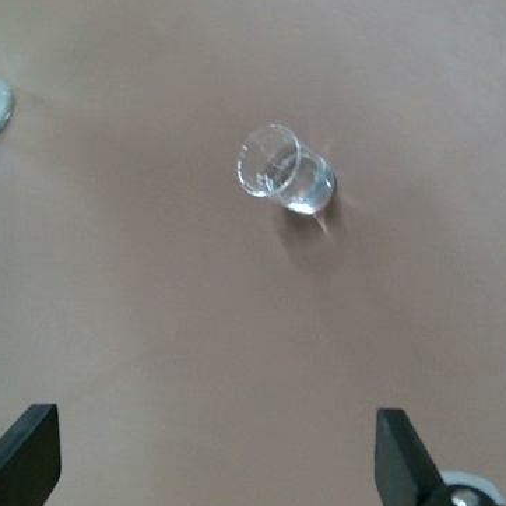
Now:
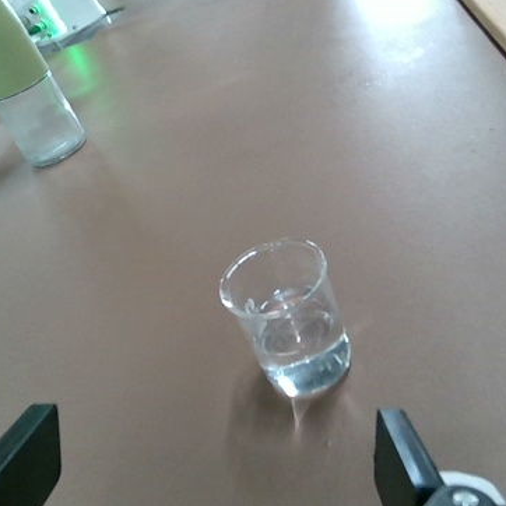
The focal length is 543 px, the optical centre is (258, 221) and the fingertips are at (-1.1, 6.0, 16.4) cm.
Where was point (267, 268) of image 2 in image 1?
[256, 150]
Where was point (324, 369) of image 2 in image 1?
[323, 189]
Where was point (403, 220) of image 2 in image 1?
[315, 49]
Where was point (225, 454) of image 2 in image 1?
[294, 265]
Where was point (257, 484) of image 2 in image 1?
[321, 270]
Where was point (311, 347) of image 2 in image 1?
[308, 179]
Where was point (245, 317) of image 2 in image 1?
[269, 195]
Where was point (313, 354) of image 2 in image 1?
[312, 183]
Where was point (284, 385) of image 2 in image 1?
[303, 209]
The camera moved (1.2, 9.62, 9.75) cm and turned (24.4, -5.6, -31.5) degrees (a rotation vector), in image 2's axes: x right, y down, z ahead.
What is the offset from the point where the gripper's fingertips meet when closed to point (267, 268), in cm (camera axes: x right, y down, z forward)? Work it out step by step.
In image 1: (256, 150)
Lens distortion: small
Corrected for the turn = (256, 150) rotated by (-24.4, 5.6, 31.5) degrees = (282, 400)
Shift in y = 400 - 268 = 132 px
Pixels from centre = 400 - 221 = 179 px
Depth = (focal length * move down - pixels from centre * move ahead) / shift = (543 * 9.62 - 179 * 9.75) / 132 = (5223.66 - 1745.25) / 132 = 3478.41 / 132 = 26.4 cm
Right of the camera = (x - centre x) * depth / focal length = (267 - 258) * 26.4 / 543 = 0.4 cm
Down from the camera = (y - centre y) * depth / focal length = (268 - 221) * 26.4 / 543 = 2.3 cm
Offset = (right, down, depth) - fingertips = (0.4, 2.3, 26.4) - (-1.1, 6.0, 16.4) = (1.5, -3.7, 10.0) cm
Would the fingertips close on that exact spot? no
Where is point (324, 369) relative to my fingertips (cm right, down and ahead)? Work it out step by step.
In image 1: (323, 189)
Lens distortion: small
Corrected for the turn = (323, 189) rotated by (-24.4, 5.6, 31.5) degrees = (324, 479)
Shift in y = 479 - 369 = 110 px
Pixels from centre = 479 - 221 = 258 px
Depth = (focal length * move down - pixels from centre * move ahead) / shift = (543 * 9.62 - 258 * 9.75) / 110 = (5223.66 - 2515.5) / 110 = 2708.16 / 110 = 24.6 cm
Right of the camera = (x - centre x) * depth / focal length = (324 - 258) * 24.6 / 543 = 3.0 cm
Down from the camera = (y - centre y) * depth / focal length = (369 - 221) * 24.6 / 543 = 6.7 cm
Offset = (right, down, depth) - fingertips = (3.0, 6.7, 24.6) - (-1.1, 6.0, 16.4) = (4.1, 0.7, 8.2) cm
Would the fingertips close on that exact spot? no
